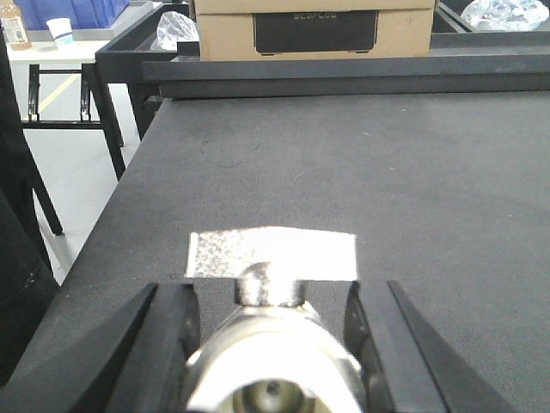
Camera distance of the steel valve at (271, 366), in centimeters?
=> 8.1 centimeters
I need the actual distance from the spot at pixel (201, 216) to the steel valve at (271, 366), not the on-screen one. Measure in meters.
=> 0.519 meters
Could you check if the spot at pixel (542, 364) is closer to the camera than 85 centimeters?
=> yes
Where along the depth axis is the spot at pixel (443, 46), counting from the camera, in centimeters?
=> 98.7 centimeters
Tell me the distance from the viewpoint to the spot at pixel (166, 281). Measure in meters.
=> 0.494 meters
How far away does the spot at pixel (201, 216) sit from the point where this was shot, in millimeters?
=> 592 millimeters
